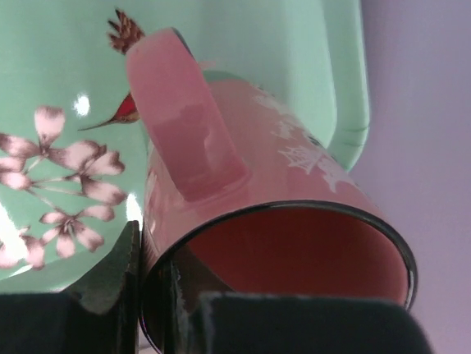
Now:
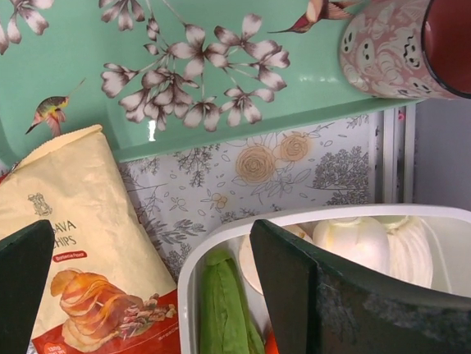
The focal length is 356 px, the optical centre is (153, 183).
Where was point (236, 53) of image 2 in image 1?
[39, 167]
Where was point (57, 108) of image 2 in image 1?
out of view
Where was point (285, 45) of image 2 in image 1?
[110, 143]
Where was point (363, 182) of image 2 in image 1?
hidden
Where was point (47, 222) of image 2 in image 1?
moved
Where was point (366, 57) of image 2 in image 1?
hidden
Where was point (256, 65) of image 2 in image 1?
[75, 177]
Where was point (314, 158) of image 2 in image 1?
hidden
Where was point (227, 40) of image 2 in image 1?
[19, 151]
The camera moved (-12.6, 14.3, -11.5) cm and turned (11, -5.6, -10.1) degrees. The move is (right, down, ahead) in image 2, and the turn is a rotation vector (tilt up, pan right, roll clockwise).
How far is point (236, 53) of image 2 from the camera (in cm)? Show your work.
Match in image 1: (39, 167)
Lens distortion: small
Without the rotation = (39, 167) rotated by (-11, 5.6, 10.1) degrees = (74, 219)
Shift in y = 219 − 53 = 166 px
Pixels from centre = 219 − 183 = 36 px
Depth = (focal length × move down − pixels from centre × move ahead) / shift = (356 × 14.3 − 36 × (-11.5)) / 166 = (5090.8 − (-414)) / 166 = 5504.8 / 166 = 33.2 cm
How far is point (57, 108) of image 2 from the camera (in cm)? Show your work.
Match in image 1: out of view, so can't triangulate
Depth by eye ≈ 35.6 cm
